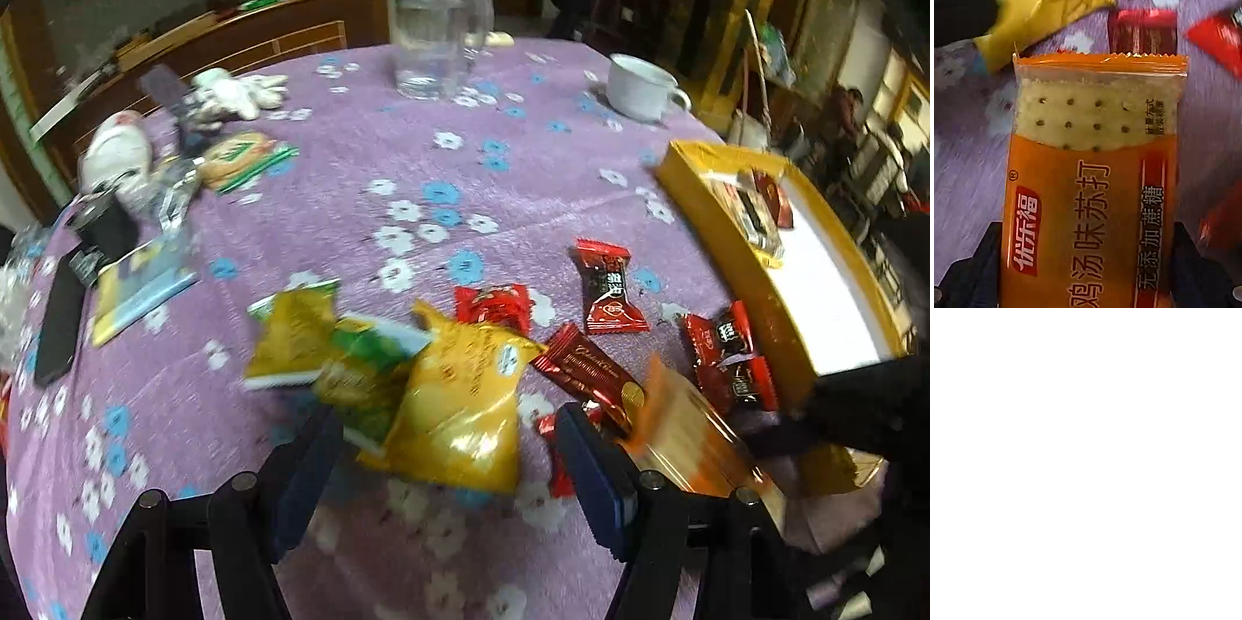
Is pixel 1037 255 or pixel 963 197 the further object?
pixel 963 197

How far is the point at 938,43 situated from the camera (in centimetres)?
10.0

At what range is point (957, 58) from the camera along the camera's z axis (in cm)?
17.8

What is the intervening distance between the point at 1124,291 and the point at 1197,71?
106mm

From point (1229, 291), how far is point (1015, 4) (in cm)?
14.9

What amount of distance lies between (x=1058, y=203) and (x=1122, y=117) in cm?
3.5

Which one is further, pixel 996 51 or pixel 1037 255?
pixel 996 51

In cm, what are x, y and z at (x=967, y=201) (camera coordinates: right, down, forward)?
(-5.8, 2.3, 15.6)

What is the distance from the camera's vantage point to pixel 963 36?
0.107 meters

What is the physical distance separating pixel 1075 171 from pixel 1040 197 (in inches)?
0.55

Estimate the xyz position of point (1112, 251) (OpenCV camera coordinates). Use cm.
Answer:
(0.8, 3.0, 10.3)

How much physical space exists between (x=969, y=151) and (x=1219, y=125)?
0.120 meters

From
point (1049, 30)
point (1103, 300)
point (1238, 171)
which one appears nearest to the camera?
point (1103, 300)

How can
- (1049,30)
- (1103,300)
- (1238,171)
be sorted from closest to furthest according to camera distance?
(1103,300), (1238,171), (1049,30)

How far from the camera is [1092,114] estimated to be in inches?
4.40

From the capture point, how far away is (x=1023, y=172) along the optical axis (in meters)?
0.108

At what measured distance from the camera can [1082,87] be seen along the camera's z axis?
113 mm

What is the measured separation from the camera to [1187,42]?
0.158m

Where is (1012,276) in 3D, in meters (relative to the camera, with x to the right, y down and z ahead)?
(-0.024, 0.039, 0.102)

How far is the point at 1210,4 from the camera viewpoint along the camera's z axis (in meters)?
0.162

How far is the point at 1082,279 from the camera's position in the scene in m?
0.101

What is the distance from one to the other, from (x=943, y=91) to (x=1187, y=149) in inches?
5.18
